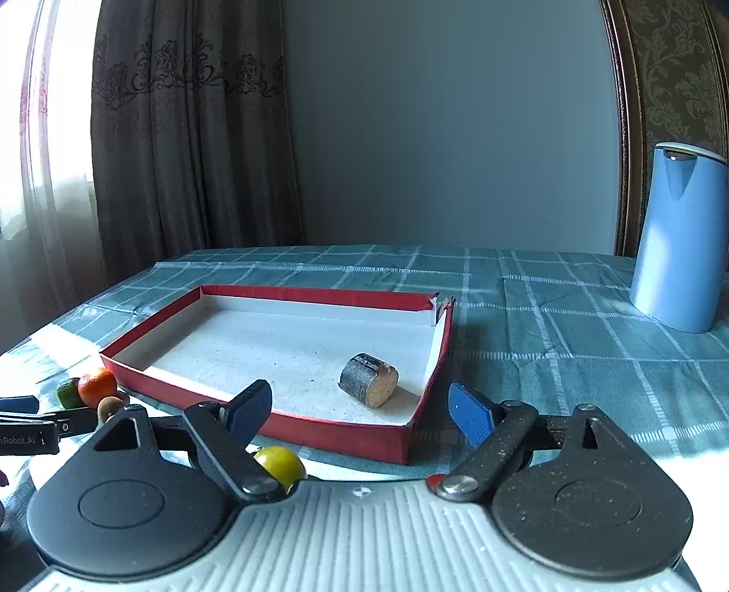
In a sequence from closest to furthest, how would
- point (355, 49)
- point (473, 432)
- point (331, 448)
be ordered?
point (473, 432) → point (331, 448) → point (355, 49)

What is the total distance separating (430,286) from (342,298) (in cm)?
14.2

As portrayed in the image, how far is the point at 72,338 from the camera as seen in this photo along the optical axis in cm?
38.1

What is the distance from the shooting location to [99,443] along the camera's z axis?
0.204ft

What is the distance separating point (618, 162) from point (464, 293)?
80.5cm

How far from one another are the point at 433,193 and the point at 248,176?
0.701m

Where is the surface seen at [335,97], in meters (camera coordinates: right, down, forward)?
(-0.097, -0.806, 1.162)

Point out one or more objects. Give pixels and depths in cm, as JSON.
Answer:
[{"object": "red box", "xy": [337, 433], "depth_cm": 19.6}]

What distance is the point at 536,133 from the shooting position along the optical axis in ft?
2.831

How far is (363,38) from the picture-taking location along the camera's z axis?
1009 millimetres

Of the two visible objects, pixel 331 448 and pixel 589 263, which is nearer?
pixel 331 448

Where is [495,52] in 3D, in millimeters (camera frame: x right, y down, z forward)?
(435, -809, 817)

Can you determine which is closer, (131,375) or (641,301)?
(131,375)

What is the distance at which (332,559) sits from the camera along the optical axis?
3.9cm

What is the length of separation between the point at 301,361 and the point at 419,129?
103.2 centimetres

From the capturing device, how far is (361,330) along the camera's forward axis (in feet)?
1.170

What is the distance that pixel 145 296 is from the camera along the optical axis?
0.516m

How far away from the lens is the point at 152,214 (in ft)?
2.942
